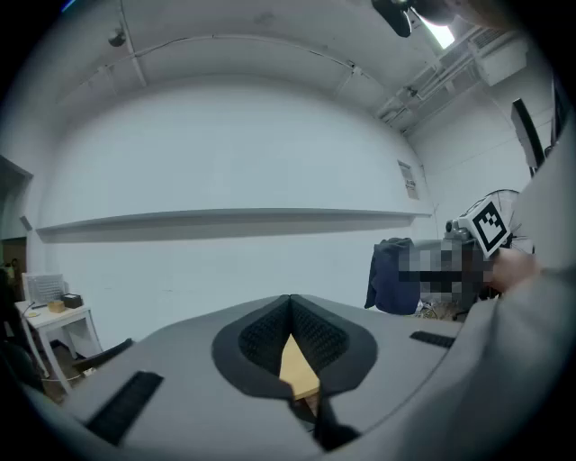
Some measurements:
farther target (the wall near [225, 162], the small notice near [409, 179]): the small notice
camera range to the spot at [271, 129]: 36.5 inches
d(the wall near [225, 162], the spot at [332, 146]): 37.0 inches
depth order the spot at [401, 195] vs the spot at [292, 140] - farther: the spot at [401, 195]
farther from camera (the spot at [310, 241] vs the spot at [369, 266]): the spot at [369, 266]
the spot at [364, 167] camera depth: 47.3 inches
